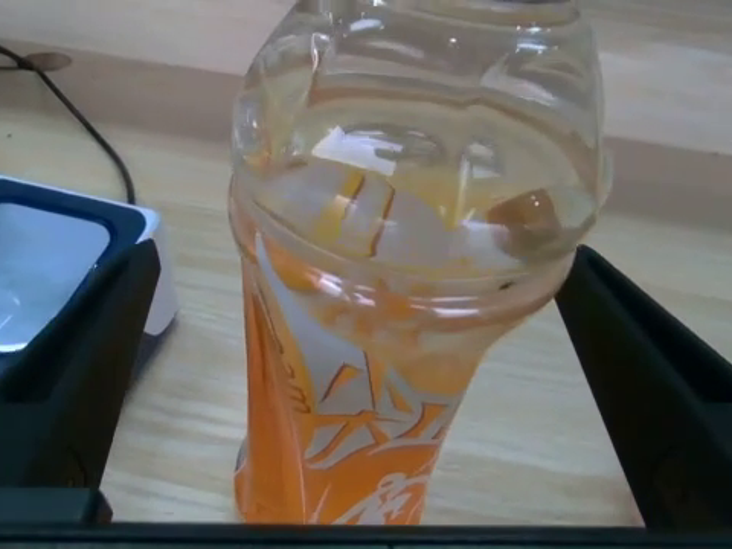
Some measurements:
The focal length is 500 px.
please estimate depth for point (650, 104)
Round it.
48 cm
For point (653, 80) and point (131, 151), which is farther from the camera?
point (653, 80)
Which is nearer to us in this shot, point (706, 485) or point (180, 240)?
point (706, 485)
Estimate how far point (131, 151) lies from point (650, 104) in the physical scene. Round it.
46 cm
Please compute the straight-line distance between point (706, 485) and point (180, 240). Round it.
29 cm
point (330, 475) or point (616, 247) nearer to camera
point (330, 475)
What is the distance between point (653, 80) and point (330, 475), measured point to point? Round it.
49 cm
